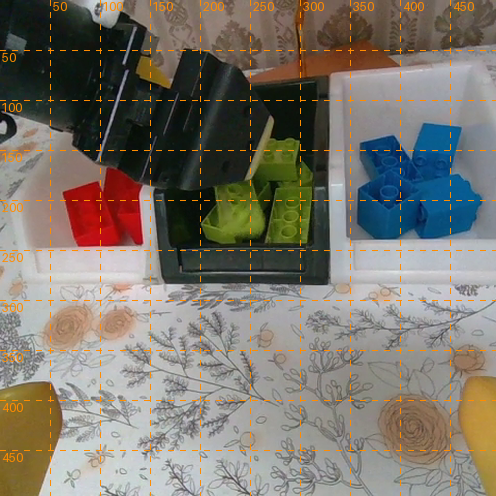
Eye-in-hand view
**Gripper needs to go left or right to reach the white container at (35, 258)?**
left

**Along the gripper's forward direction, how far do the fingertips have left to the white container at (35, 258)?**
about 8.5in

